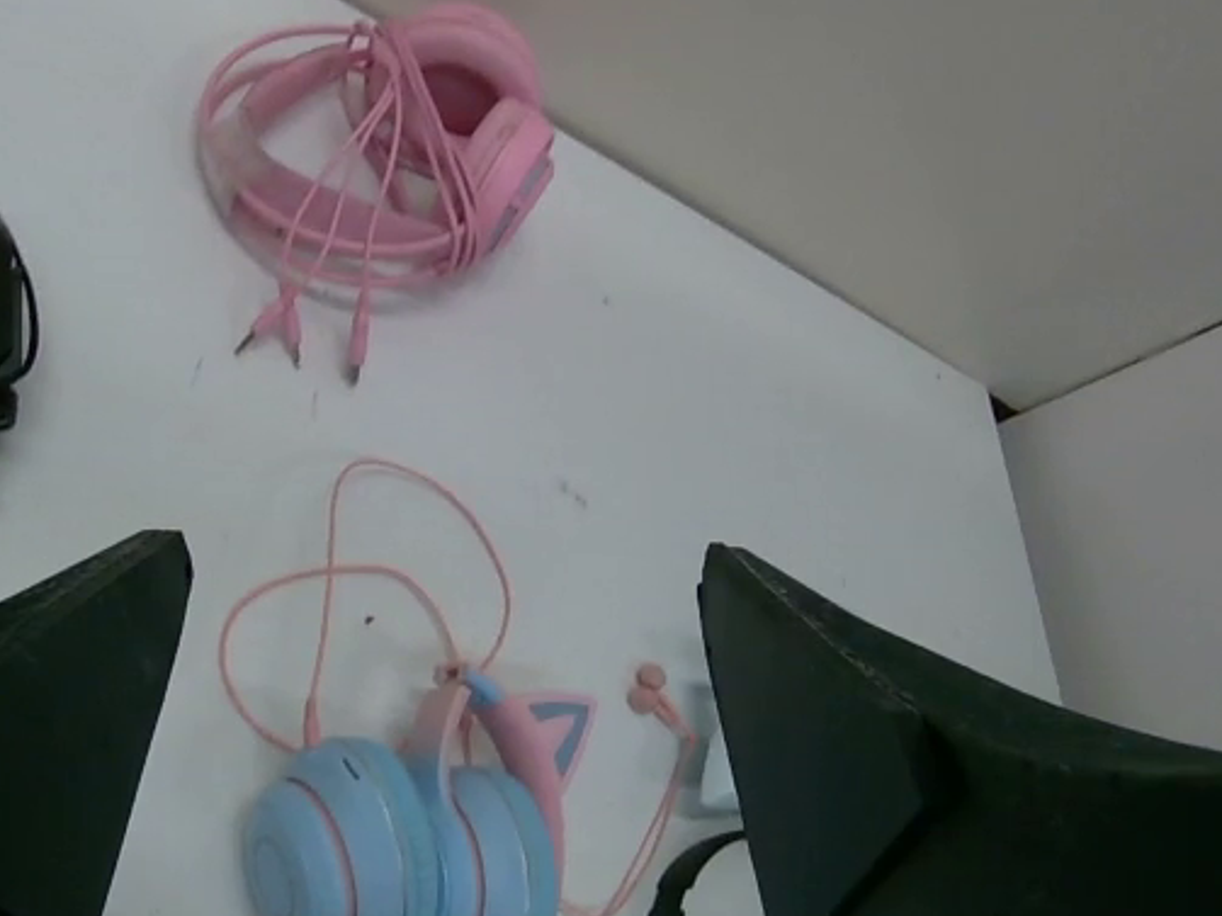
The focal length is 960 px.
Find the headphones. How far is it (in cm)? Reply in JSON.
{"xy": [440, 83], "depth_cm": 57.1}
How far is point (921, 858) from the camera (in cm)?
7.7
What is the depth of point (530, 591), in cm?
54.4
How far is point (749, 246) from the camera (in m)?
0.825
